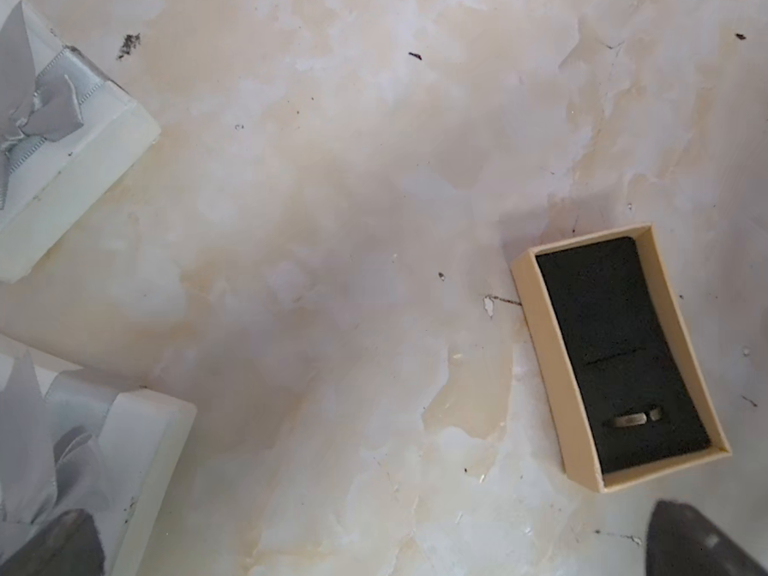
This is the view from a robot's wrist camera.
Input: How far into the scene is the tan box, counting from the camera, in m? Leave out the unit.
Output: 0.207
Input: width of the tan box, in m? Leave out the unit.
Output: 0.053
